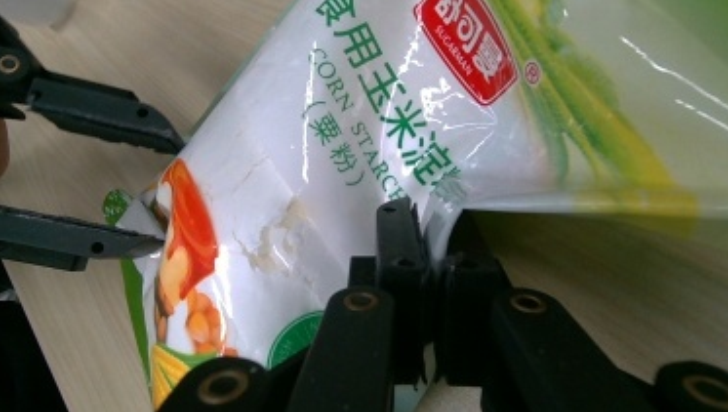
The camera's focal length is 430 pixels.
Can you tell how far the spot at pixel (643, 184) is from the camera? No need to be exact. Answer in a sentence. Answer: Along the camera's viewing axis, the spot at pixel (643, 184) is 3in out.
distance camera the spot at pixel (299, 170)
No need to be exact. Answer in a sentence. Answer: Judging by eye, the spot at pixel (299, 170) is 4in from the camera.
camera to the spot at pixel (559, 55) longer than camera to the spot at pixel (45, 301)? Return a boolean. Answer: False
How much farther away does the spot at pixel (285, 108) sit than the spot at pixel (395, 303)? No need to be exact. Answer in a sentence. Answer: From the camera, the spot at pixel (285, 108) is more distant than the spot at pixel (395, 303) by 1in.
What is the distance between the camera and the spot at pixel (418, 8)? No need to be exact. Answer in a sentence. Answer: Relative to the camera, the spot at pixel (418, 8) sits at a depth of 4in.
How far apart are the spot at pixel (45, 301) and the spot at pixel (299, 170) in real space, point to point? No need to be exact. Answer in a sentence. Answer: Measured in 3D, the distance from the spot at pixel (45, 301) to the spot at pixel (299, 170) is 9in.
